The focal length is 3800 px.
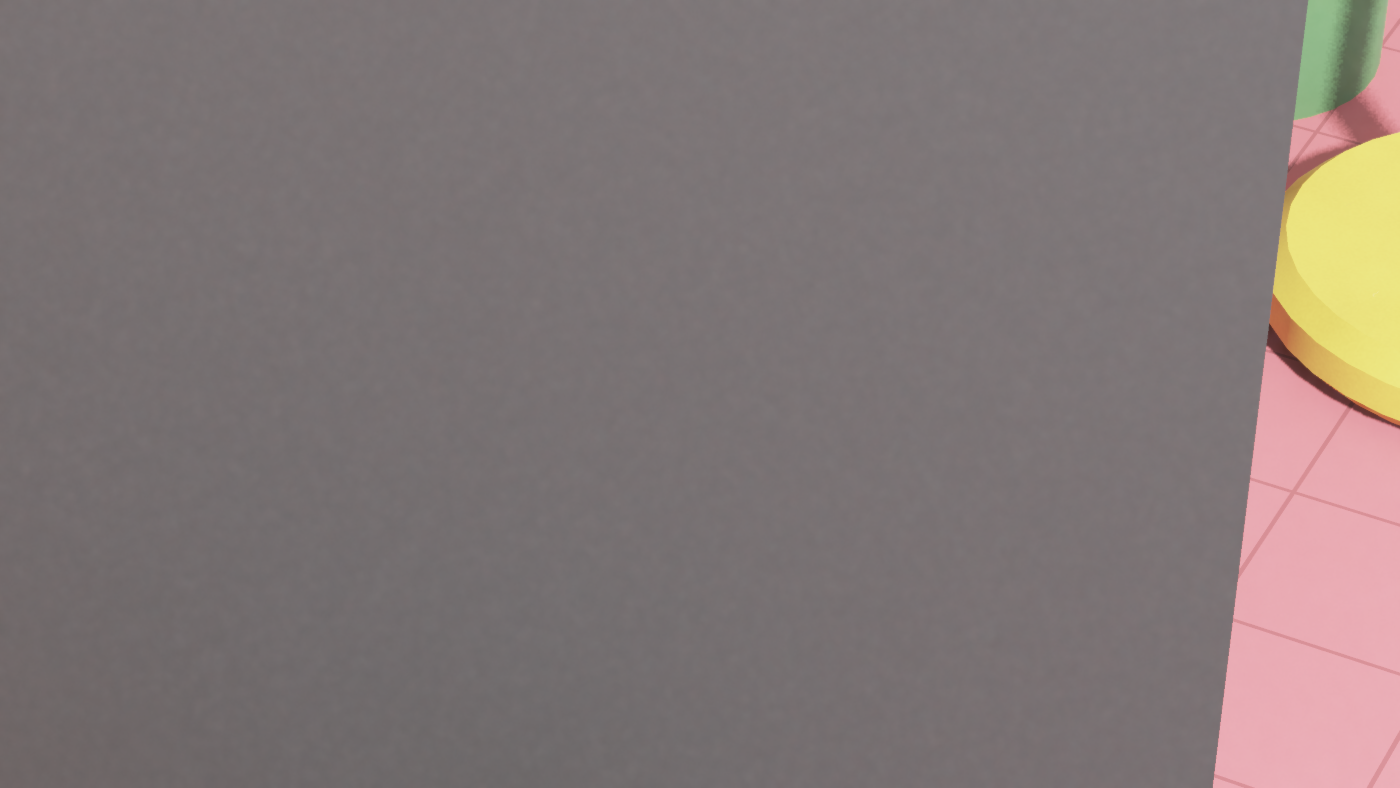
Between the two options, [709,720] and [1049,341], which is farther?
[709,720]

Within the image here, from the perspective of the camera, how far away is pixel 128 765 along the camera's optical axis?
1.863 ft

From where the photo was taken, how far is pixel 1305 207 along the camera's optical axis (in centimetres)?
83.8

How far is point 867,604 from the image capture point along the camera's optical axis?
541 millimetres

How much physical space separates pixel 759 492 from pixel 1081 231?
0.203ft

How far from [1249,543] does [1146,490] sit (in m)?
0.249

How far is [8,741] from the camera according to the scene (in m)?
0.566

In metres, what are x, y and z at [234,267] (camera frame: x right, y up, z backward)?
(-0.063, 0.017, -0.513)

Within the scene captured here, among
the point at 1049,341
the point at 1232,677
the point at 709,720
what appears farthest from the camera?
the point at 1232,677

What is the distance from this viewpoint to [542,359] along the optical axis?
0.519 m

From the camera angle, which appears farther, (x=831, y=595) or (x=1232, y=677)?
(x=1232, y=677)

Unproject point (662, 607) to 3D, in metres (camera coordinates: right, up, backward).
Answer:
(-0.005, -0.031, -0.544)

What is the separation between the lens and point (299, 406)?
0.526 metres

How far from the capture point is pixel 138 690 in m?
0.559

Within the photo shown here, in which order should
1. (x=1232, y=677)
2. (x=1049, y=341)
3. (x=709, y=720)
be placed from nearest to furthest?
(x=1049, y=341), (x=709, y=720), (x=1232, y=677)

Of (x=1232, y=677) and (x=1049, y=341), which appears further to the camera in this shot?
(x=1232, y=677)

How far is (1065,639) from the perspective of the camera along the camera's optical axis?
1.781ft

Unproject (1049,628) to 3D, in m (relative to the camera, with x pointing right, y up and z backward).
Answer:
(0.050, -0.033, -0.542)

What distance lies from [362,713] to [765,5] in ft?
0.443

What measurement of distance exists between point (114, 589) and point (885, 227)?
128 millimetres

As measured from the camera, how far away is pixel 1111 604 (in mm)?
539

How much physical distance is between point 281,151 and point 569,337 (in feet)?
0.155

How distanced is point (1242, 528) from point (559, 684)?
0.102m
